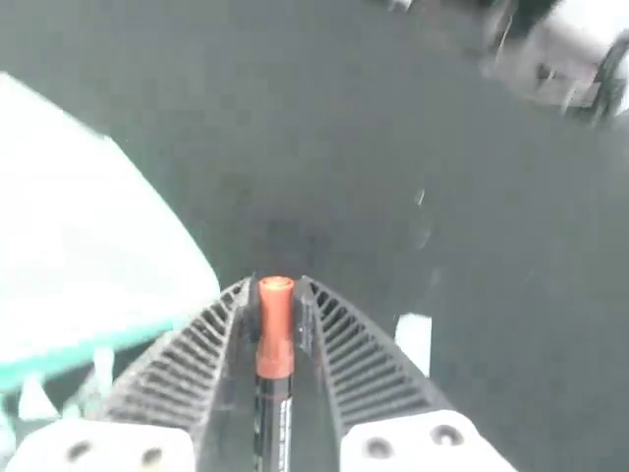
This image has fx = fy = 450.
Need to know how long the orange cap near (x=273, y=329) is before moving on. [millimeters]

Maybe 31 millimeters.

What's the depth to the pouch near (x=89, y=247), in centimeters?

Approximately 26.5 centimeters.

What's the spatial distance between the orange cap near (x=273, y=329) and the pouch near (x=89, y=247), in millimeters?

About 178 millimeters.

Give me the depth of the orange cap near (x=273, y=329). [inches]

Maybe 5.3 inches.

